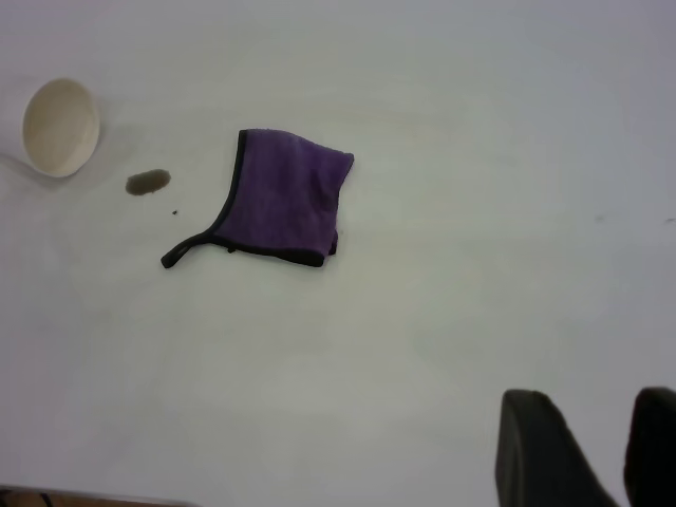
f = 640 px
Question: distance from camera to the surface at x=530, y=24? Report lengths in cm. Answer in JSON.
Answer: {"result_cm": 67.6}

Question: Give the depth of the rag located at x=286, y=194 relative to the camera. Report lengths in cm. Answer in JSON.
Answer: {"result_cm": 56.7}

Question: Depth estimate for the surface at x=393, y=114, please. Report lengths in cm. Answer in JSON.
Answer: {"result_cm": 62.3}

